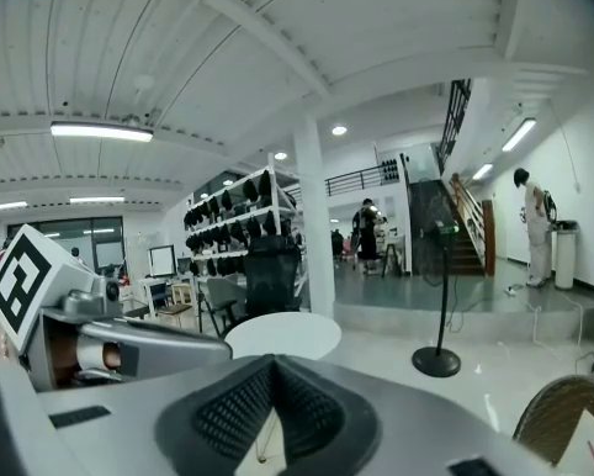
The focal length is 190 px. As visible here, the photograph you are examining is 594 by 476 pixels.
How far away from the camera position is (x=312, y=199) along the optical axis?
2111 mm

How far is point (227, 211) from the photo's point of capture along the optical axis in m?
2.432

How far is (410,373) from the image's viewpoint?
1102 mm

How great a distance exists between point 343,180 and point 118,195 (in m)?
7.714

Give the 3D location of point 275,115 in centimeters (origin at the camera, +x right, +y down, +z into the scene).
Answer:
(-26.9, -172.1, 237.4)

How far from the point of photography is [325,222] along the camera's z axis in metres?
2.162

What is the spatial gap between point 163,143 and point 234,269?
2.105 metres

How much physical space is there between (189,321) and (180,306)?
0.684 metres

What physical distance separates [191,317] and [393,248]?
3.757 meters

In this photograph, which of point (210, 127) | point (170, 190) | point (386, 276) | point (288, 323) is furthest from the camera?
point (170, 190)

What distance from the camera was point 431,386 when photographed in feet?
2.975

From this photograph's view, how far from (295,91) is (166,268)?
9.453 ft

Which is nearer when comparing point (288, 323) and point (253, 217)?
point (288, 323)

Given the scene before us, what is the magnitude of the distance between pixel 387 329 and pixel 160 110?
368.6 centimetres

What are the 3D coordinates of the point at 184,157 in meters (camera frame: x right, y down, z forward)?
(-2.018, -1.536, 2.943)

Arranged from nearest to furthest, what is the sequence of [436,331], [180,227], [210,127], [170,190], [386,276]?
[436,331], [210,127], [386,276], [170,190], [180,227]

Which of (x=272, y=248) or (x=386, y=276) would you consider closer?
(x=272, y=248)

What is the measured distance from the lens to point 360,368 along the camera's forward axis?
4.157ft

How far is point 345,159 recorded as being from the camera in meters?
7.763

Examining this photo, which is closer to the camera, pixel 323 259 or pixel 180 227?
pixel 323 259

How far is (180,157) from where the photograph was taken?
2902 mm

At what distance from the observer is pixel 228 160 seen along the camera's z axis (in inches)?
122.58

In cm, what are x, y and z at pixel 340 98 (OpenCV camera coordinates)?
(53.0, -163.5, 192.3)
